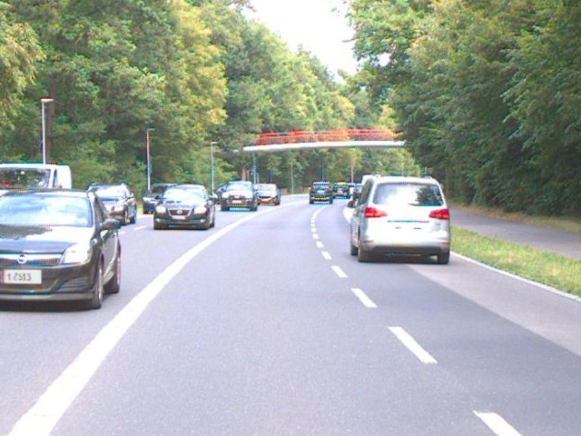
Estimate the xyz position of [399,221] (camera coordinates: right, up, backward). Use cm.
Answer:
(212, -5, -2857)

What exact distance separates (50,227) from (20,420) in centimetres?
959

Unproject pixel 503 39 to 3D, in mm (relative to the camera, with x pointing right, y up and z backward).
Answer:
(7872, 6284, -54208)

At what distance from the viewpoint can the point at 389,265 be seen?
28607 mm

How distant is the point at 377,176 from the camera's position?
100 ft

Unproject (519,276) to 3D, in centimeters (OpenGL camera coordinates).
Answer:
(406, -99, -2609)

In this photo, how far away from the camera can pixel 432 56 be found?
6880 centimetres

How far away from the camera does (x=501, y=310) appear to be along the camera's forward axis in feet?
60.6

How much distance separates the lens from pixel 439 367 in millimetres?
12676

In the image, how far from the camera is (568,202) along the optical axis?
55.9 m

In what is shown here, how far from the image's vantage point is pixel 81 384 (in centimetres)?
1133

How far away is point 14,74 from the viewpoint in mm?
57139

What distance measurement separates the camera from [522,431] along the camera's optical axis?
9366 millimetres
